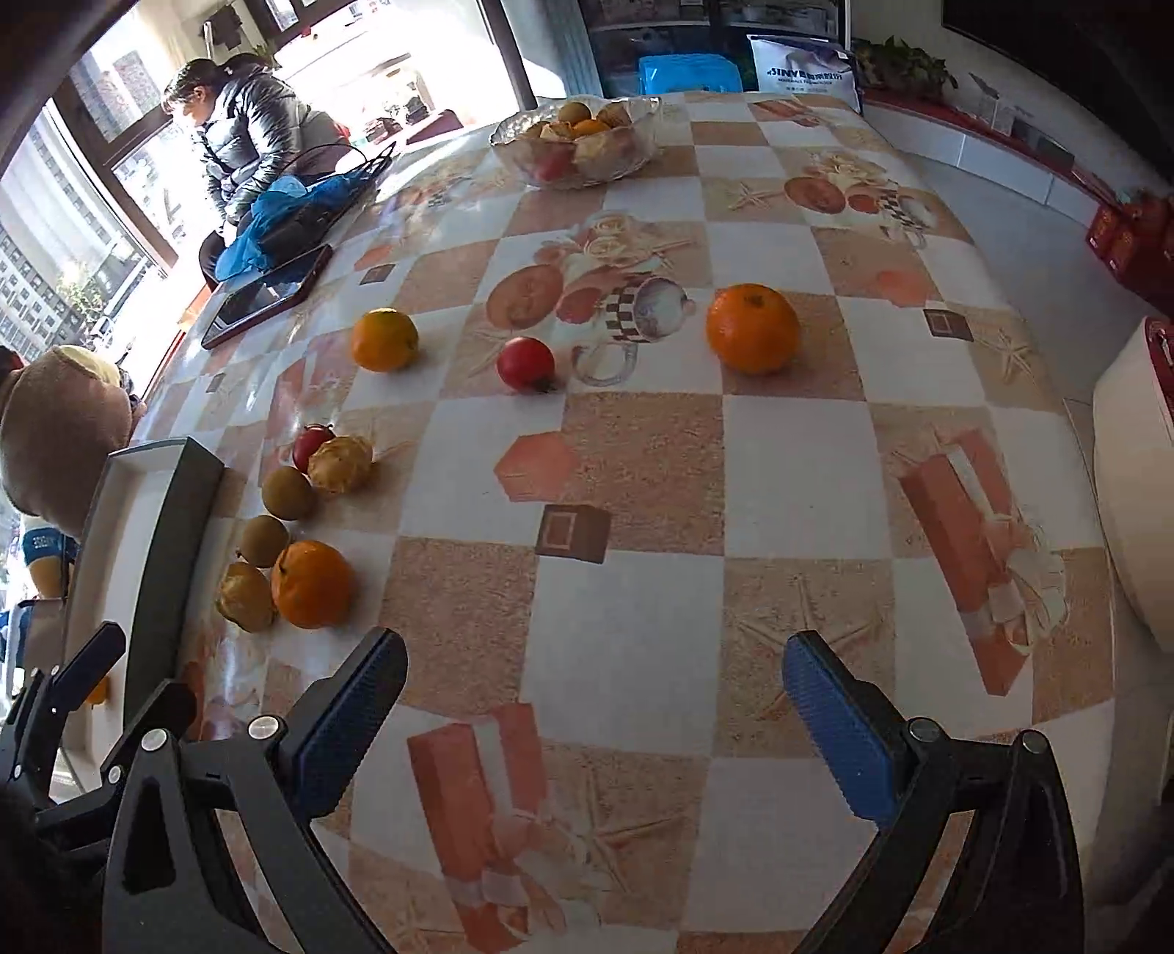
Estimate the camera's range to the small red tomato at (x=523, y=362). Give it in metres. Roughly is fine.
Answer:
0.17
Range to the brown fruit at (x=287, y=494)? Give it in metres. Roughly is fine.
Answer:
0.17
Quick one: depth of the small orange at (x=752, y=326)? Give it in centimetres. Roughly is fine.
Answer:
15
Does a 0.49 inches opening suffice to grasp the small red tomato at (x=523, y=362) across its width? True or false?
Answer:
false
